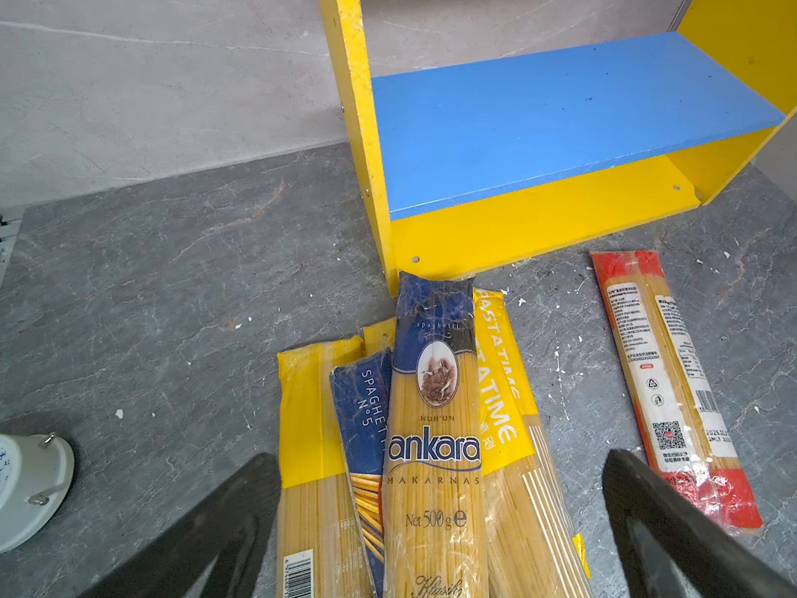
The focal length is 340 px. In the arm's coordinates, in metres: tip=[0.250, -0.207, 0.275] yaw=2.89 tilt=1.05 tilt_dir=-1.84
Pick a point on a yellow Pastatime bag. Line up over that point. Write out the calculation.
Yellow Pastatime bag: pixel (321, 565)
Going straight down, the gripper lands at: (431, 504)
Gap right in the image ≈ -0.086 m
Gap up in the image ≈ -0.038 m
Image right, in the arm's axes = (cos(yaw), sin(yaw)) = (cos(2.89), sin(2.89)) = (-0.969, 0.249)
Image up, in the arm's axes = (-sin(yaw), cos(yaw)) = (-0.249, -0.969)
Move = gap right × image right + gap up × image up = -0.086 × (-0.969, 0.249) + (-0.038) × (-0.249, -0.969) = (0.093, 0.015) m
Target = tip + move = (0.250, -0.207) + (0.093, 0.015) = (0.343, -0.192) m
Distance to move = √(0.093² + 0.015²) = 0.094 m
Already lined up (within 0.02 m)? 0.094 ≥ 0.02, so no
